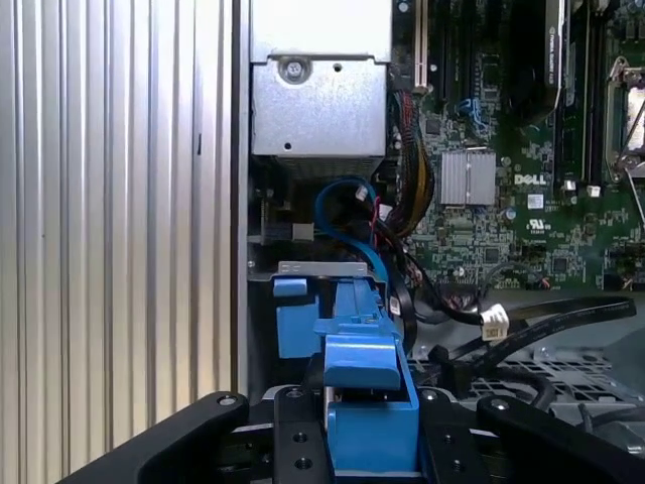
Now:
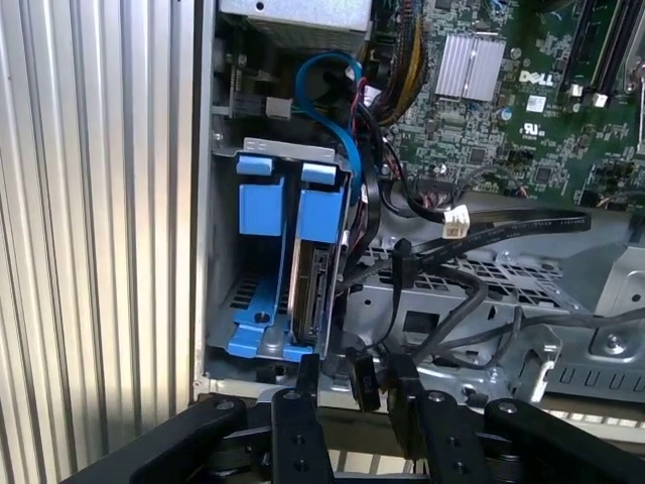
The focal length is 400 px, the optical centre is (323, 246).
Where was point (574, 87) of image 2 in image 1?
[568, 182]
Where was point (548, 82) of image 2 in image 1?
[541, 181]
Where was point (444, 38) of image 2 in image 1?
[440, 156]
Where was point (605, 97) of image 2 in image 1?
[598, 188]
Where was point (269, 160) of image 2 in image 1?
[304, 280]
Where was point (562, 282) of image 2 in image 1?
[613, 373]
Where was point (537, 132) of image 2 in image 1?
[543, 226]
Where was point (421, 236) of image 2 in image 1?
[453, 342]
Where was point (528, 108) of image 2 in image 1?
[529, 206]
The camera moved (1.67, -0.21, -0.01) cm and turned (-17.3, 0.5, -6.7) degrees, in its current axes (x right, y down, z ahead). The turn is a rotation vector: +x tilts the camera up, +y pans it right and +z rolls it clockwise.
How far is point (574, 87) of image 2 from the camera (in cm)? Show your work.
Match in image 1: (568, 182)
Lens distortion: small
With the camera's turn undone = (568, 182) rotated by (17.3, -0.5, 6.7) degrees = (598, 82)
Parallax in x = 598 - 574 = 24 px
Pixels from centre = 598 - 323 = 275 px
Depth = (focal length * move right - pixels from centre * move ahead) / parallax = (400 * 1.67 - 275 * (-0.01)) / 24 = (668 - (-2.75)) / 24 = 670.75 / 24 = 27.9 cm
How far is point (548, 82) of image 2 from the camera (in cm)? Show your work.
Match in image 1: (541, 181)
Lens distortion: small
With the camera's turn undone = (541, 181) rotated by (17.3, -0.5, 6.7) degrees = (570, 77)
Parallax in x = 570 - 548 = 22 px
Pixels from centre = 570 - 323 = 247 px
Depth = (focal length * move right - pixels from centre * move ahead) / parallax = (400 * 1.67 - 247 * (-0.01)) / 22 = (668 - (-2.47)) / 22 = 670.47 / 22 = 30.5 cm
